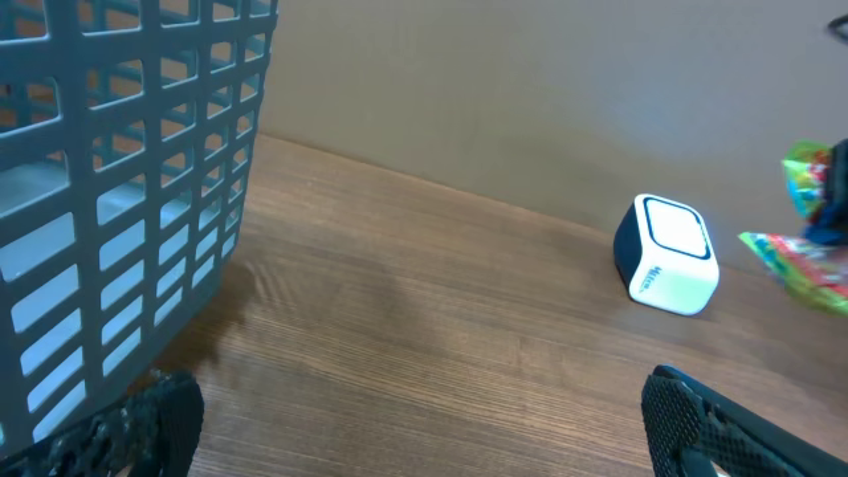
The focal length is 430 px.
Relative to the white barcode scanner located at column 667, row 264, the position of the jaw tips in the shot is lower.
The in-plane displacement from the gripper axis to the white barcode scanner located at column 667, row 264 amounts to 25.6 cm to the right and 15.2 cm down.
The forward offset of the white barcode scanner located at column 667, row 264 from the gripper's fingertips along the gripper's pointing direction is 32.8 cm.
